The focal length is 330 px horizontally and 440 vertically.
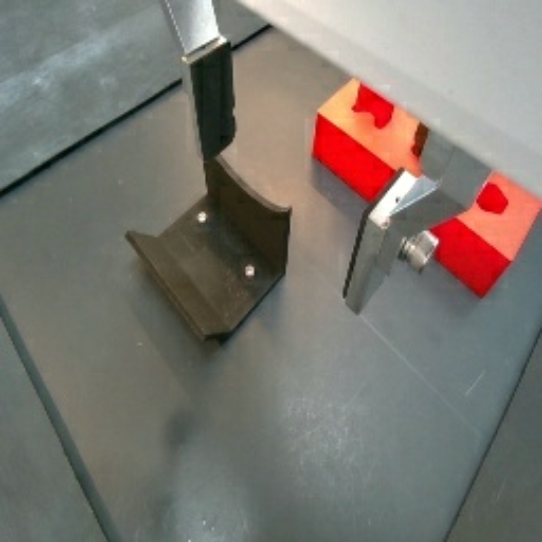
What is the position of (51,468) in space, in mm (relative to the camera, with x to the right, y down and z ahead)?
(-158, 111, 243)

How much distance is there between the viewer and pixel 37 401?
0.892ft

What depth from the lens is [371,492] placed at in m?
0.257

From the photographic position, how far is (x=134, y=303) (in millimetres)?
328

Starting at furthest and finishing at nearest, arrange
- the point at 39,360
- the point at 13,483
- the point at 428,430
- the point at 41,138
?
the point at 41,138 > the point at 39,360 > the point at 428,430 > the point at 13,483

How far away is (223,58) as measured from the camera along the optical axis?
0.150m

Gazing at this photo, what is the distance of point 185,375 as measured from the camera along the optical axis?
29.7 centimetres

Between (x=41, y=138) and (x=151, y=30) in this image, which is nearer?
(x=41, y=138)

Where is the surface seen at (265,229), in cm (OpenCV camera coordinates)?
(0.1, -3.0, 31.9)

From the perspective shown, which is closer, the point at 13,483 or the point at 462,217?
the point at 13,483

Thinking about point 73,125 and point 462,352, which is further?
point 73,125

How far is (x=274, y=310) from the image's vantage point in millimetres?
327

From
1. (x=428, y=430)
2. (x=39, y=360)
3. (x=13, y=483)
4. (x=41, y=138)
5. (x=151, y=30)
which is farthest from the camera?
(x=151, y=30)

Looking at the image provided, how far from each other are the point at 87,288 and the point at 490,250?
0.392m

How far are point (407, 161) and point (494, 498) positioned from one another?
23.7cm

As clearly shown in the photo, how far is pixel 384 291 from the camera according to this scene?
336mm

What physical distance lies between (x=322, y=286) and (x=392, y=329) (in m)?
0.074

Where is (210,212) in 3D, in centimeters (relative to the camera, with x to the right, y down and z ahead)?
(-6.0, -4.8, 36.7)

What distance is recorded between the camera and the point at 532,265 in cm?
35.2

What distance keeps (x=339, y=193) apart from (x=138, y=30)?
0.329 metres

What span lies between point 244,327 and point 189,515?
127 mm

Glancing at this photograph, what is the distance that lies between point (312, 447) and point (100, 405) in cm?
18.3

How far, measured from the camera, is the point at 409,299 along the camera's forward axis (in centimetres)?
33.3
